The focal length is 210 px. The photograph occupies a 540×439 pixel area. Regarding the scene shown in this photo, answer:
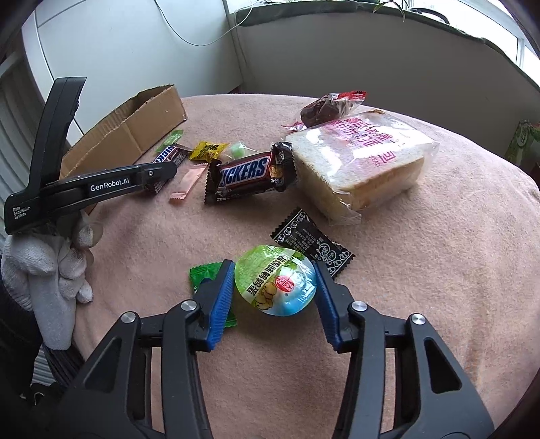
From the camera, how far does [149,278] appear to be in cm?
13.4

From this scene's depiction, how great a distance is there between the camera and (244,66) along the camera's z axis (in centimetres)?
65.4

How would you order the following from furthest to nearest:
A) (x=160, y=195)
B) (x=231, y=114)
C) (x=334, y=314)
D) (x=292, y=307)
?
1. (x=231, y=114)
2. (x=160, y=195)
3. (x=292, y=307)
4. (x=334, y=314)

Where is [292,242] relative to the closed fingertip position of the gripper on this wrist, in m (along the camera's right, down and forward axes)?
(0.012, -0.018, 0.003)

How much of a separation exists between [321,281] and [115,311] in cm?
15.7

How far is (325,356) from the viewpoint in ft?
0.298

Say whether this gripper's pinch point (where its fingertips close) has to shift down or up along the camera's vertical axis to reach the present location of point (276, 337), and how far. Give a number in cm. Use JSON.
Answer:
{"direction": "down", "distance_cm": 3.3}

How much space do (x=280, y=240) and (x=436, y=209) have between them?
0.431 ft

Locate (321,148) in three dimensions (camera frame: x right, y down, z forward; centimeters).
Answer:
(3.6, -4.7, 14.2)

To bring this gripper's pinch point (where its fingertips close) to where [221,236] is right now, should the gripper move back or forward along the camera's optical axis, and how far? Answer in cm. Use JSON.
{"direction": "forward", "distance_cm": 2.0}

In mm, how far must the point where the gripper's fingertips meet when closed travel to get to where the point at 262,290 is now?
32

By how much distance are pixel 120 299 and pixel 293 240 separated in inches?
5.69

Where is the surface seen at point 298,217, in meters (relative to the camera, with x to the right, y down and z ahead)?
(0.019, 0.003, 0.143)

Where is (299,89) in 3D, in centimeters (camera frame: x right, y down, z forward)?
(10.4, -44.8, 65.0)

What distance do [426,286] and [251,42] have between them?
32.27 inches

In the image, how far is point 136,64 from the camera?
332mm

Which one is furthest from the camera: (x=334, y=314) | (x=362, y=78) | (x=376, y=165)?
(x=362, y=78)

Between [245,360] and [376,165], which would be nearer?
[245,360]

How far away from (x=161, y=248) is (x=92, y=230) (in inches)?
4.90

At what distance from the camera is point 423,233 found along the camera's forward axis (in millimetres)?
123

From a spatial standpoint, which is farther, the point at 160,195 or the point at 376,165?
the point at 160,195

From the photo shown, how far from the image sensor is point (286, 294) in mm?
95

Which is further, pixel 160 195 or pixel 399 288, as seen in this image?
pixel 160 195

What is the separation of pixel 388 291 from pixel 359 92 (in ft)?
0.567

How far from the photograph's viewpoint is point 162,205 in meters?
0.179

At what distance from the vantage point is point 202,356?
3.87 inches

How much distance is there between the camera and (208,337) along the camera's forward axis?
0.211 ft
